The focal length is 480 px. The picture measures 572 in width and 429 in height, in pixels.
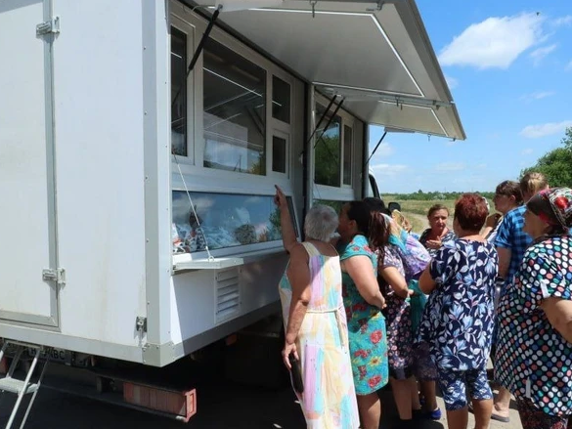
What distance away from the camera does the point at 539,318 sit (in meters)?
2.31

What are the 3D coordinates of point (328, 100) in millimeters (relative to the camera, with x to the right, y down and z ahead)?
(434, -1210, 5246)

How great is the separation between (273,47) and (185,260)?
5.95ft

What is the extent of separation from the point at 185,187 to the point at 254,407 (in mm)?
2090

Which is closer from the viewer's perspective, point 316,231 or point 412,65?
point 316,231

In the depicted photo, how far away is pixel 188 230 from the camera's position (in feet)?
9.31

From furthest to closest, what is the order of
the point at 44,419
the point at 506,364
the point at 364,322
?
the point at 44,419 → the point at 364,322 → the point at 506,364

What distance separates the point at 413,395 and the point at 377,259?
4.01 feet

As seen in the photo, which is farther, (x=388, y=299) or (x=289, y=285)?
(x=388, y=299)

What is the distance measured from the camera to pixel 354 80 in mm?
4294

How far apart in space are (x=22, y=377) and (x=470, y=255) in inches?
118

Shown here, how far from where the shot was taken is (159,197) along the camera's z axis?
2418 mm

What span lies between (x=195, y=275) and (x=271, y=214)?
150 centimetres

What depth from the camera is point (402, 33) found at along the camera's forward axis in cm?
276

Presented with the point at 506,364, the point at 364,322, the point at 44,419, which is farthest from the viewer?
the point at 44,419

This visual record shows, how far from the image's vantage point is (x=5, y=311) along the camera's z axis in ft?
9.45

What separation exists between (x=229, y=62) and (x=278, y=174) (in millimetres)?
1195

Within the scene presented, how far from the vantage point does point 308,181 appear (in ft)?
15.9

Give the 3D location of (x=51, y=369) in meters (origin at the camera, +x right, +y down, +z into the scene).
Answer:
(-1.56, 1.03, 3.07)

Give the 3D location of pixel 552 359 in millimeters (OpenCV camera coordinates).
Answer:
(1203, 659, 2266)

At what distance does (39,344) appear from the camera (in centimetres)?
276

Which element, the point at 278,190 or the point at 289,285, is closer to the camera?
the point at 289,285

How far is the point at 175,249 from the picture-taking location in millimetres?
2663
